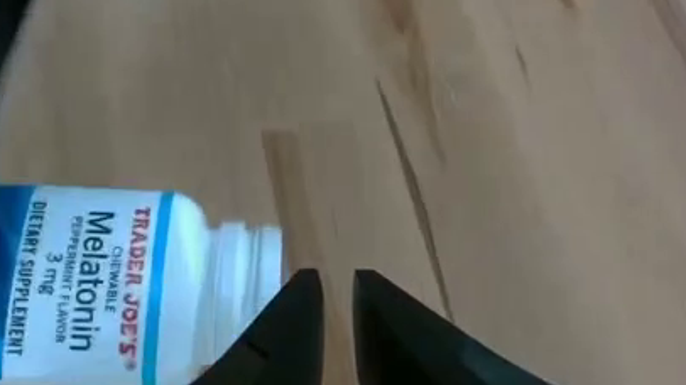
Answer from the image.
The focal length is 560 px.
Looking at the image, how far left or right of the fingertips is the bottle located at (71,289)? Tell me briefly.
Answer:
About 6.2cm to the left.
How far in front of the tool tip does the bottle located at (71,289) sit along the gripper's pointing direction, ignoring sideways offset? Tell me briefly.
Answer:
It's 1.6cm.
